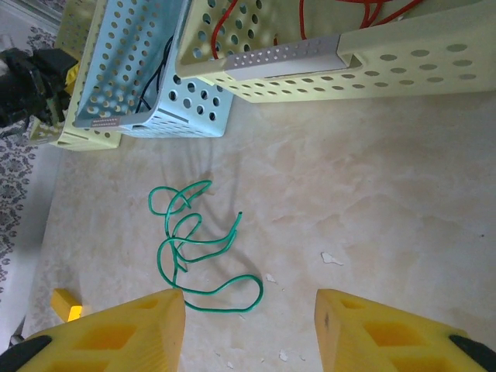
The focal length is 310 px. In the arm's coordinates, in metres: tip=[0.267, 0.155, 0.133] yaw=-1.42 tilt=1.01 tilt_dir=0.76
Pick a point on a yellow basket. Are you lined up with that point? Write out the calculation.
Yellow basket: at (438, 50)
Where the gripper would land if it went straight down: (388, 295)
Gap right in the picture ≈ 0.057 m
Gap up in the picture ≈ 0.105 m
Picture right, in the arm's axes = (cos(yaw), sin(yaw)) = (cos(-1.42), sin(-1.42)) = (0.150, -0.989)
Picture up, in the arm's axes = (-sin(yaw), cos(yaw)) = (0.989, 0.150)
Move = gap right * picture right + gap up * picture up = 0.057 * (0.150, -0.989) + 0.105 * (0.989, 0.150) = (0.112, -0.041) m
Target = tip + move = (0.267, 0.155) + (0.112, -0.041) = (0.379, 0.114) m
Length of the move = sqrt(0.112^2 + (-0.041)^2) = 0.119 m
Lined up (within 0.02 m)? 0.119 >= 0.02, so no
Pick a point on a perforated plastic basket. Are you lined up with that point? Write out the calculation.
Perforated plastic basket: at (190, 108)
Where the gripper would land if it went straight down: (388, 295)
Gap right in the picture ≈ -0.128 m
Gap up in the picture ≈ 0.159 m
Picture right, in the arm's axes = (cos(yaw), sin(yaw)) = (cos(-1.42), sin(-1.42)) = (0.150, -0.989)
Picture up, in the arm's axes = (-sin(yaw), cos(yaw)) = (0.989, 0.150)
Move = gap right * picture right + gap up * picture up = -0.128 * (0.150, -0.989) + 0.159 * (0.989, 0.150) = (0.138, 0.150) m
Target = tip + move = (0.267, 0.155) + (0.138, 0.150) = (0.405, 0.305) m
Length of the move = sqrt(0.138^2 + 0.150^2) = 0.204 m
Lined up (within 0.02 m)? 0.204 >= 0.02, so no
